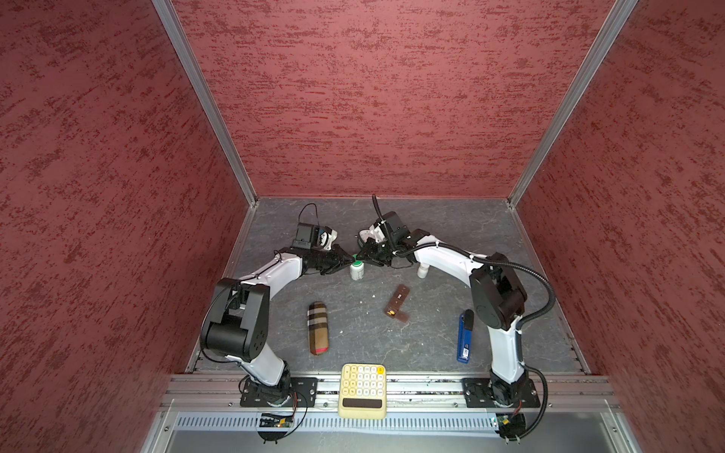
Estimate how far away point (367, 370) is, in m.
0.781
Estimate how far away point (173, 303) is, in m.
0.781
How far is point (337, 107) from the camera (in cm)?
93.3
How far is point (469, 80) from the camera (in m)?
0.863
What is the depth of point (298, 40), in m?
0.779
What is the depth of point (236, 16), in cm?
73.8
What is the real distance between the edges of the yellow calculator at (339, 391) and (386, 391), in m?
0.129
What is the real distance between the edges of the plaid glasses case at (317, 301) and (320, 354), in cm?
16.0
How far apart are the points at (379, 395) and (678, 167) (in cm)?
88.7
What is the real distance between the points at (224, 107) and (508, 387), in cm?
119.2
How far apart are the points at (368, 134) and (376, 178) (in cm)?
21.8
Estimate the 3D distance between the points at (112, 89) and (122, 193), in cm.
22.5
